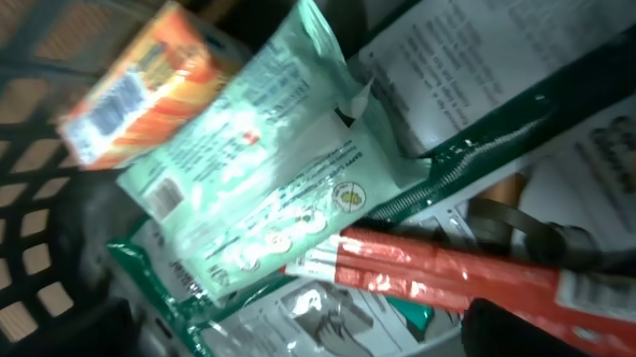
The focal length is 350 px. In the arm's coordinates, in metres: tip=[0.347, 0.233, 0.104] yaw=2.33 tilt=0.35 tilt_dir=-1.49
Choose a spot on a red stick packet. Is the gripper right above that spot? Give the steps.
Red stick packet: at (453, 273)
Spot straight below the gripper: (327, 243)
Offset right in the image ~ 0.052 m
Offset up in the image ~ -0.011 m
Image right, in the arm's axes = (cos(yaw), sin(yaw)) = (cos(2.33), sin(2.33)) = (-0.688, 0.725)
Image up, in the arm's axes = (-sin(yaw), cos(yaw)) = (-0.725, -0.688)
Move = offset right * image right + offset up * image up = 0.052 * (-0.688, 0.725) + (-0.011) * (-0.725, -0.688) = (-0.028, 0.045) m
Goal = tip + move = (0.347, 0.233) + (-0.028, 0.045) = (0.319, 0.278) m
Distance to move = sqrt((-0.028)**2 + 0.045**2) = 0.053 m
Lined up (within 0.02 m)? 0.053 >= 0.02, so no
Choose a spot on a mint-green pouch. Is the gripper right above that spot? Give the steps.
Mint-green pouch: at (259, 194)
Spot straight below the gripper: (327, 243)
Offset right in the image ~ -0.027 m
Offset up in the image ~ 0.021 m
Image right, in the arm's axes = (cos(yaw), sin(yaw)) = (cos(2.33), sin(2.33)) = (-0.688, 0.725)
Image up, in the arm's axes = (-sin(yaw), cos(yaw)) = (-0.725, -0.688)
Move = offset right * image right + offset up * image up = -0.027 * (-0.688, 0.725) + 0.021 * (-0.725, -0.688) = (0.003, -0.034) m
Goal = tip + move = (0.347, 0.233) + (0.003, -0.034) = (0.350, 0.199) m
Distance to move = sqrt(0.003**2 + (-0.034)**2) = 0.034 m
Lined up (within 0.02 m)? 0.034 >= 0.02, so no
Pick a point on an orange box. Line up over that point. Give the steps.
Orange box: at (137, 80)
Spot straight below the gripper: (327, 243)
Offset right in the image ~ -0.066 m
Offset up in the image ~ 0.064 m
Image right, in the arm's axes = (cos(yaw), sin(yaw)) = (cos(2.33), sin(2.33)) = (-0.688, 0.725)
Image up, in the arm's axes = (-sin(yaw), cos(yaw)) = (-0.725, -0.688)
Move = offset right * image right + offset up * image up = -0.066 * (-0.688, 0.725) + 0.064 * (-0.725, -0.688) = (-0.001, -0.092) m
Goal = tip + move = (0.347, 0.233) + (-0.001, -0.092) = (0.346, 0.141) m
Distance to move = sqrt((-0.001)**2 + (-0.092)**2) = 0.092 m
Lined up already (within 0.02 m)? 0.092 >= 0.02, so no
